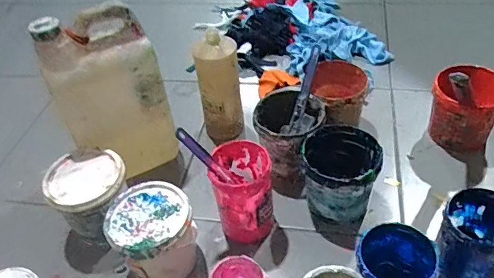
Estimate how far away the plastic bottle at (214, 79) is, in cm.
87.7
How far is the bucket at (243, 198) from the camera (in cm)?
74.2
